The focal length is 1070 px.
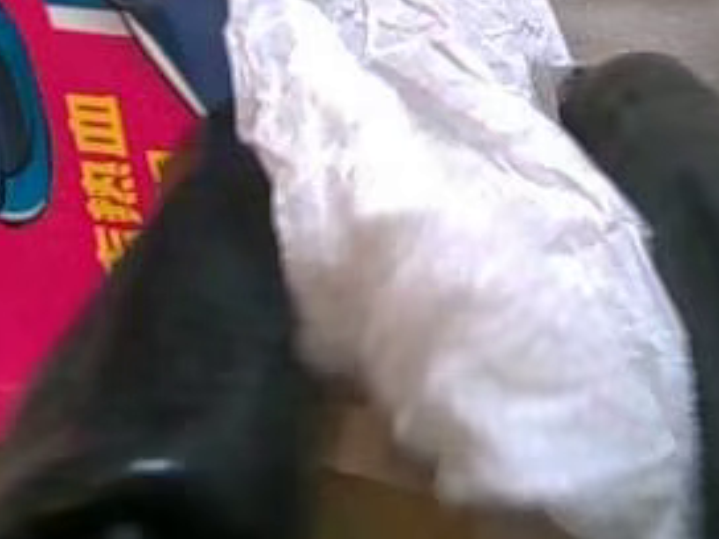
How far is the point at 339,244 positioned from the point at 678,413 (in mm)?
22

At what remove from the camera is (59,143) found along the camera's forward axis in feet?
0.405

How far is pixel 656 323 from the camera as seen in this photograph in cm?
5.9

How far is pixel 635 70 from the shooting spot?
0.366ft

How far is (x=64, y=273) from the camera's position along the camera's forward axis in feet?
0.410

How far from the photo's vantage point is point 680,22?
0.115 m

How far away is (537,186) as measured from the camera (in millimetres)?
63

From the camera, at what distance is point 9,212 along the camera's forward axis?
0.414 feet

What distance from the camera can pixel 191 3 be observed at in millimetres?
117

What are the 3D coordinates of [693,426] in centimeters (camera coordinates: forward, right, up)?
(5.8, 1.8, -0.9)

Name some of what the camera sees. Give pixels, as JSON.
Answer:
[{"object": "crumpled white tissue", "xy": [445, 273]}]

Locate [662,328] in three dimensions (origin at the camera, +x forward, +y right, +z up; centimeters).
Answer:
(5.9, 1.7, -0.3)
